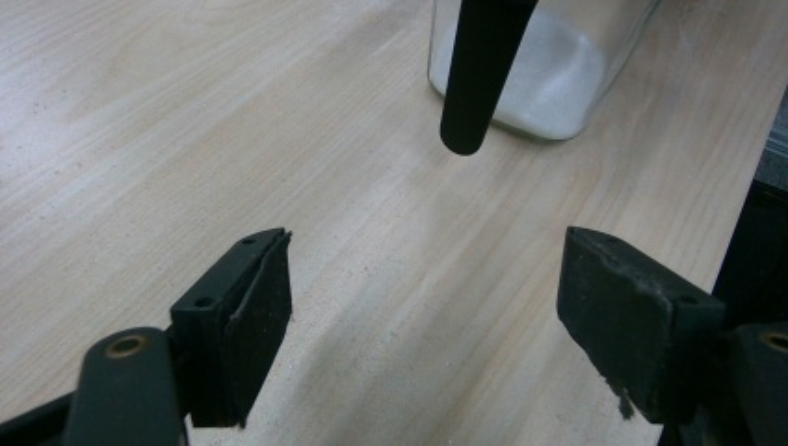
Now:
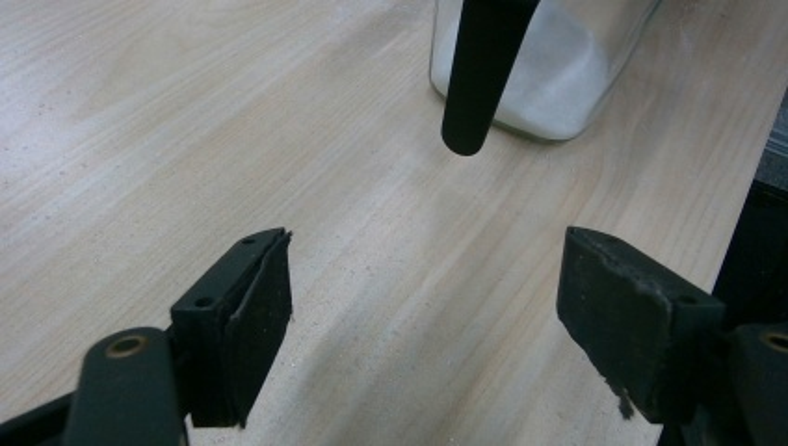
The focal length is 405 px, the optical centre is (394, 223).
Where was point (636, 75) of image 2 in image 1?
[635, 74]
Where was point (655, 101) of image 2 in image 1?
[654, 100]
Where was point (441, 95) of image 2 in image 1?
[439, 94]
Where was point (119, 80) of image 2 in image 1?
[115, 79]
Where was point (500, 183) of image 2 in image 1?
[499, 182]
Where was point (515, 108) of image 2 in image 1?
[513, 108]
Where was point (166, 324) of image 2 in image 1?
[164, 324]
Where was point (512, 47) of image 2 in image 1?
[511, 45]
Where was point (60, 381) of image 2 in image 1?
[55, 383]
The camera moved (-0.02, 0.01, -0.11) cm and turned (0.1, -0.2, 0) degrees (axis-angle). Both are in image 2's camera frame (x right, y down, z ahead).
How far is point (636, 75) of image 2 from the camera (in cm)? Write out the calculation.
Match in image 1: (635, 74)
Lens distortion: small
Without the rotation = (635, 74) rotated by (-0.1, 0.2, 0) degrees = (637, 74)
Shift in x = 637 - 636 = 1 px, too small to triangulate
Depth ≈ 19.3 cm
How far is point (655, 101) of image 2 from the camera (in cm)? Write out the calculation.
Match in image 1: (654, 100)
Lens distortion: small
Without the rotation = (654, 100) rotated by (-0.1, 0.2, 0) degrees = (656, 100)
Shift in x = 656 - 655 = 1 px, too small to triangulate
Depth ≈ 18.5 cm
